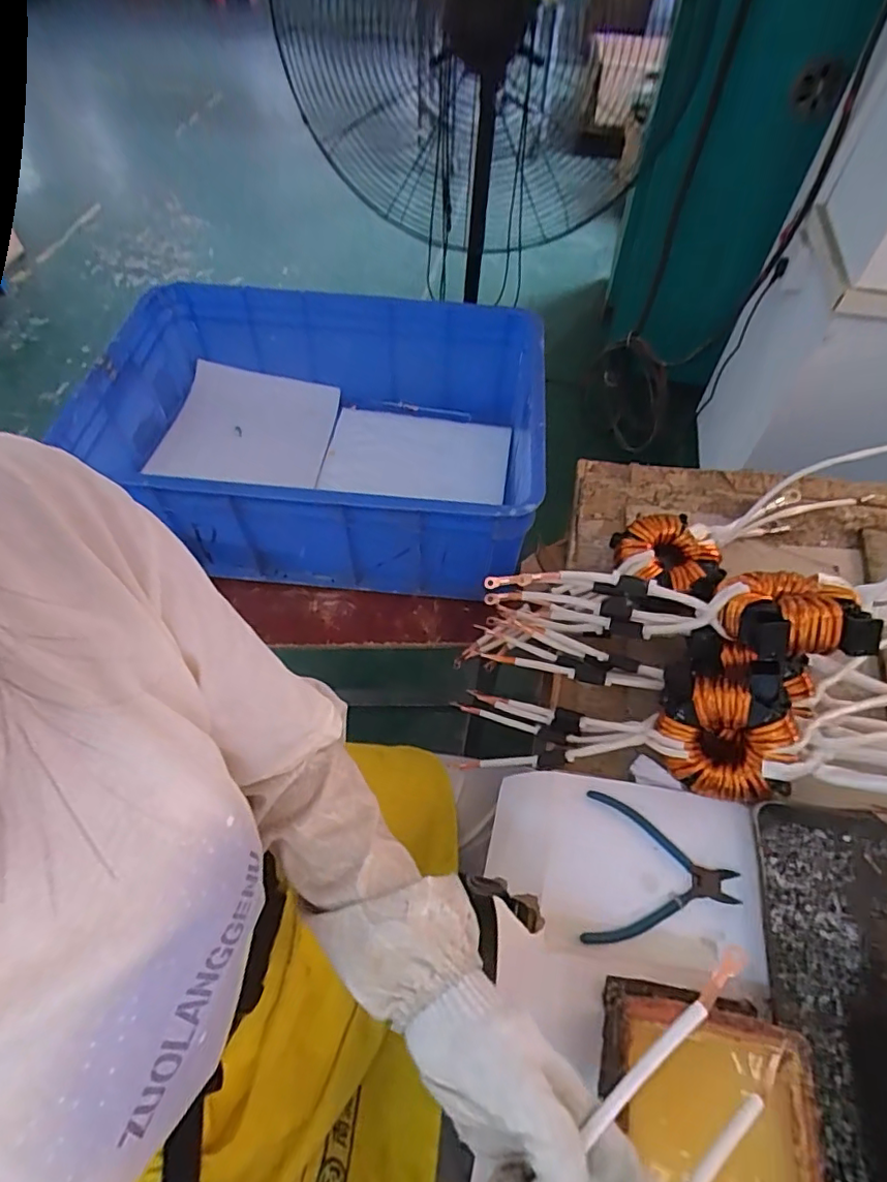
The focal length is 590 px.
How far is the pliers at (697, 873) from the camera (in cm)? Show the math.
Opposite edges: (587, 792), (741, 902)
Actual size across the view ≈ 17.2 cm
Size in the image = √((741 − 587)² + (902 − 792)²) = 189 px
Distance = focal length × actual size ÷ size in the image = 590 × 17.2 ÷ 189 = 53.7 cm
